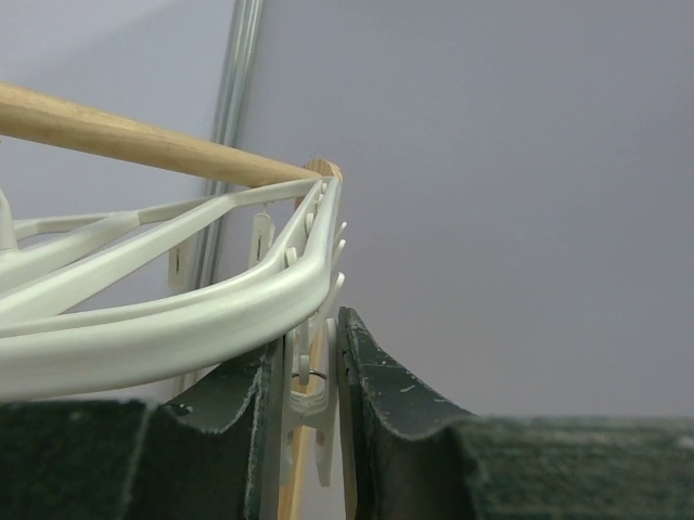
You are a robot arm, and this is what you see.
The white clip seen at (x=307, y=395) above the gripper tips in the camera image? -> no
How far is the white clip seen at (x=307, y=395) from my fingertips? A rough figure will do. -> 25 millimetres
